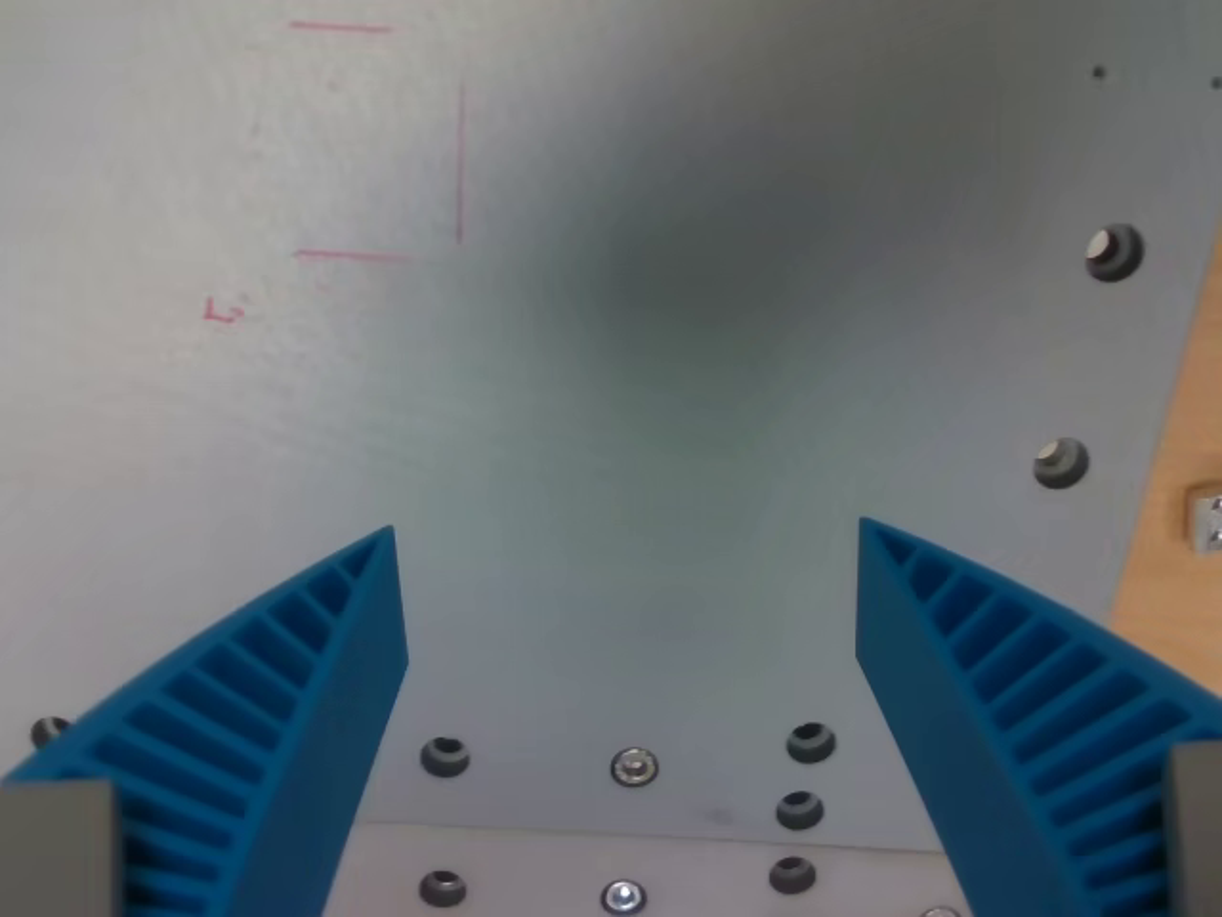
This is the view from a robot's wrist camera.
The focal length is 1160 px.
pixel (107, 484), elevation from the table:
0.0 centimeters.
